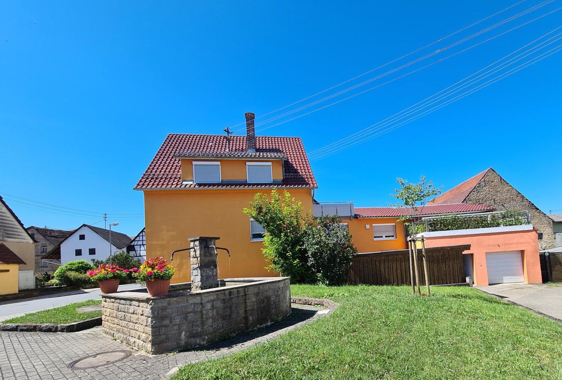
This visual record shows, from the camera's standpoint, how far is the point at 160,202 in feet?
54.1

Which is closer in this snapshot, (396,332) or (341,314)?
(396,332)

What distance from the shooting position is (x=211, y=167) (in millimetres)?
17750

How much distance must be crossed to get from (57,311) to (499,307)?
1327cm

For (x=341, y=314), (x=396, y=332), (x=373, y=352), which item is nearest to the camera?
(x=373, y=352)

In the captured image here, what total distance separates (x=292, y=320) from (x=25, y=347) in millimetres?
5843

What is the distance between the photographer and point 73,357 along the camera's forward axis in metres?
6.11

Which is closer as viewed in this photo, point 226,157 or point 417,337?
point 417,337

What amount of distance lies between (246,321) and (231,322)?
0.45m

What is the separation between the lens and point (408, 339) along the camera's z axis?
541cm

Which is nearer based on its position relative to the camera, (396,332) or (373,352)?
(373,352)

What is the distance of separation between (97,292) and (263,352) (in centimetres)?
1869

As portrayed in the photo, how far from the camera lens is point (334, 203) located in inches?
874

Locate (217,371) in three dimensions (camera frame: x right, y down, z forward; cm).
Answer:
(-86, 248, 453)

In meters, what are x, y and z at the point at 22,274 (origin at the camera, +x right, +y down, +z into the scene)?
(-16.65, 5.43, 21.30)

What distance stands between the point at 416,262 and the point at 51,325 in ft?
33.9

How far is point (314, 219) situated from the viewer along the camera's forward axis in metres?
16.3

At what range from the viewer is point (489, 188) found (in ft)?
92.4

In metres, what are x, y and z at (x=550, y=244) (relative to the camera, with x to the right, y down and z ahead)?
(23.21, 4.70, 28.50)

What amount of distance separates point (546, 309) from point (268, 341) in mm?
10022

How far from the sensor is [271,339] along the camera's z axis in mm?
6215

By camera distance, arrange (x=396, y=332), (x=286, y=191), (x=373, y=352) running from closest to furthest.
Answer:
(x=373, y=352), (x=396, y=332), (x=286, y=191)

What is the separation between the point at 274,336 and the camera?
6.75 meters
